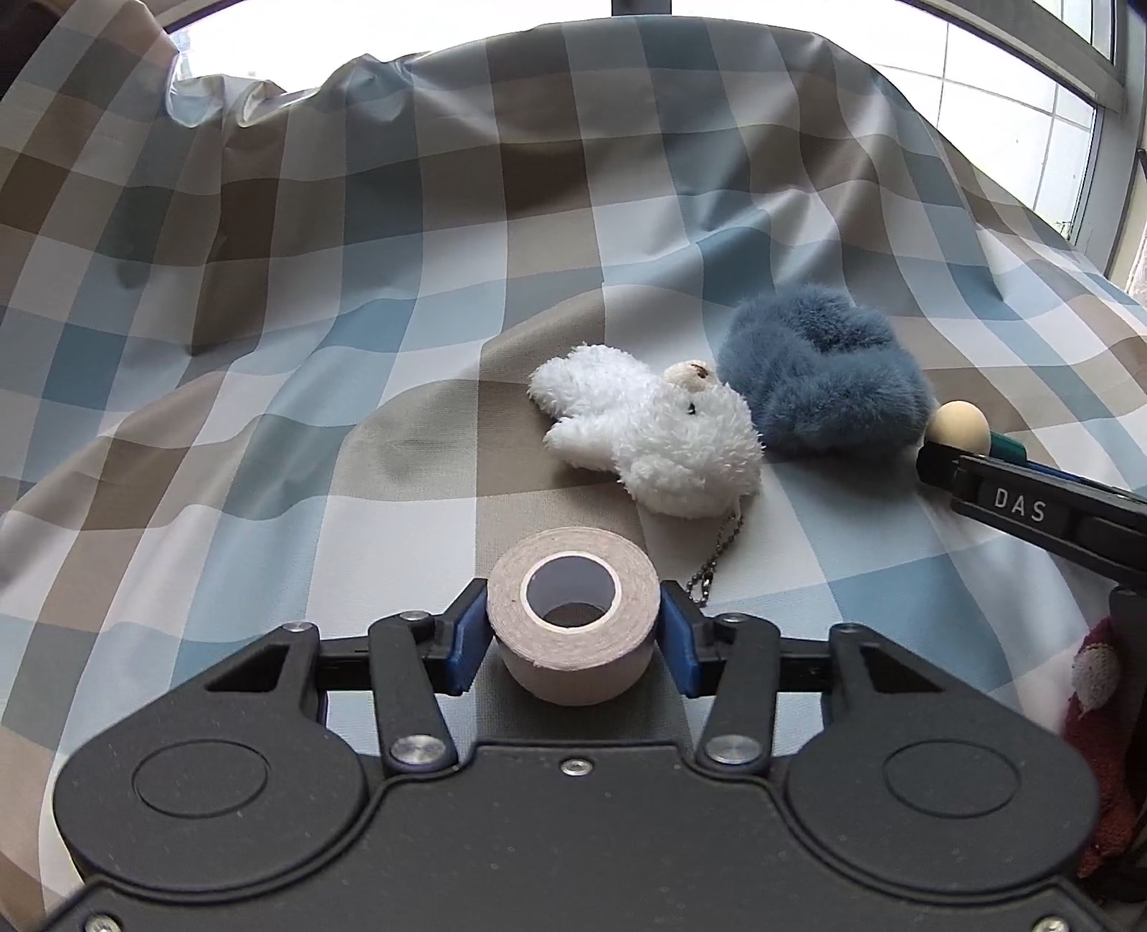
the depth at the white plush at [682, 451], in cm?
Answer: about 17.2 cm
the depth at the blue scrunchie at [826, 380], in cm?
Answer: about 19.4 cm
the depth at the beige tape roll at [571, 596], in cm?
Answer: about 14.5 cm
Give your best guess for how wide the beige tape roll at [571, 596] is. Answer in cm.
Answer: about 4.1 cm
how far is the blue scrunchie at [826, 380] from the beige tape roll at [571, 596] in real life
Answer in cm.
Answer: about 13.1 cm
